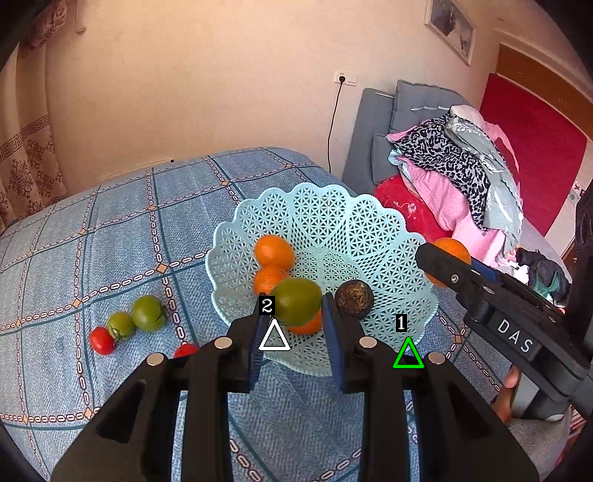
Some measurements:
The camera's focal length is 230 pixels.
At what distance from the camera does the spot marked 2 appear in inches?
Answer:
7.1 inches
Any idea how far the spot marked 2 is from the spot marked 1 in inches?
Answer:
5.2 inches
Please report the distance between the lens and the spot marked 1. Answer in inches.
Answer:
7.3 inches
